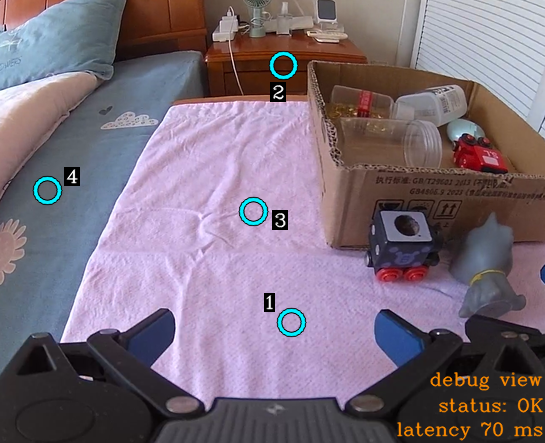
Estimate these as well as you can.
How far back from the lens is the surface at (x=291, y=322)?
19.3 centimeters

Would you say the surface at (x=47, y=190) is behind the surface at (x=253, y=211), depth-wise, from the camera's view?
yes

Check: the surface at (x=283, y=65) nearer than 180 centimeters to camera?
yes

